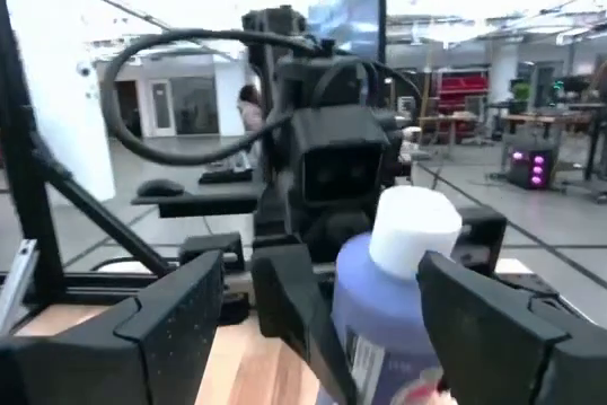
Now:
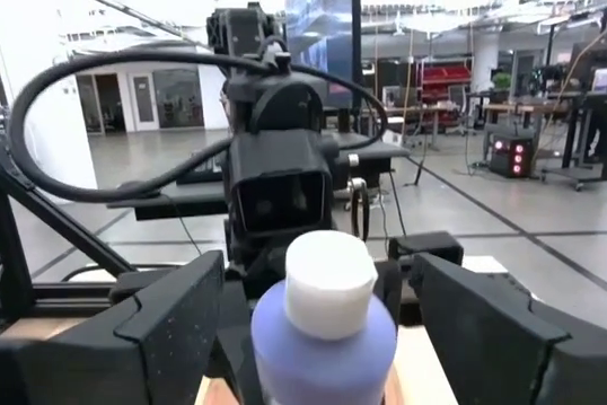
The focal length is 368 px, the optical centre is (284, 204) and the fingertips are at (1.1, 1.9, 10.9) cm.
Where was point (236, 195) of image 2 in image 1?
[300, 165]
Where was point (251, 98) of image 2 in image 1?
[301, 77]
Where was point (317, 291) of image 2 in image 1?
[407, 233]
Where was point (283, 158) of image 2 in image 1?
[347, 129]
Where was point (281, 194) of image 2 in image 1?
[341, 165]
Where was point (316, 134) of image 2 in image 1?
[372, 110]
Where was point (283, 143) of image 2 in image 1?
[345, 116]
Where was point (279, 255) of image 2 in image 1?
[338, 222]
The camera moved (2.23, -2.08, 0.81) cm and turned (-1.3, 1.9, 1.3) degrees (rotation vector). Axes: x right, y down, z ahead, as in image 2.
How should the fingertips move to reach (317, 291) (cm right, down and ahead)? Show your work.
Same point in image 1: (407, 233)
Lens distortion: small
With the camera's turn undone = (407, 233) rotated by (1.3, -1.9, -1.3) degrees = (394, 222)
Parallax in x = 394 − 317 = 77 px
Pixels from centre = 394 − 284 = 110 px
Depth = (focal length × move right − pixels from centre × move ahead) / parallax = (368 × 2.23 − 110 × 0.81) / 77 = (820.64 − 89.1) / 77 = 731.54 / 77 = 9.5 cm
Right of the camera = (x − centre x) × depth / focal length = (317 − 284) × 9.5 / 368 = 0.9 cm
Down from the camera = (y − centre y) × depth / focal length = (291 − 204) × 9.5 / 368 = 2.2 cm
Offset = (right, down, depth) − fingertips = (0.9, 2.2, 9.5) − (1.1, 1.9, 10.9) = (-0.2, 0.3, -1.4) cm
Is that point where the fingertips would close? yes
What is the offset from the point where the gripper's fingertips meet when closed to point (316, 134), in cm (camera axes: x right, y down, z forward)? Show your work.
Same point in image 1: (372, 110)
Lens distortion: small
With the camera's turn undone = (372, 110) rotated by (1.3, -1.9, -1.3) degrees = (357, 100)
Parallax in x = 357 − 316 = 41 px
Pixels from centre = 357 − 284 = 73 px
Depth = (focal length × move right − pixels from centre × move ahead) / parallax = (368 × 2.23 − 73 × 0.81) / 41 = (820.64 − 59.13) / 41 = 761.51 / 41 = 18.6 cm
Right of the camera = (x − centre x) × depth / focal length = (316 − 284) × 18.6 / 368 = 1.6 cm
Down from the camera = (y − centre y) × depth / focal length = (134 − 204) × 18.6 / 368 = -3.5 cm
Offset = (right, down, depth) − fingertips = (1.6, -3.5, 18.6) − (1.1, 1.9, 10.9) = (0.5, -5.4, 7.7) cm
Is that point where the fingertips would close? no
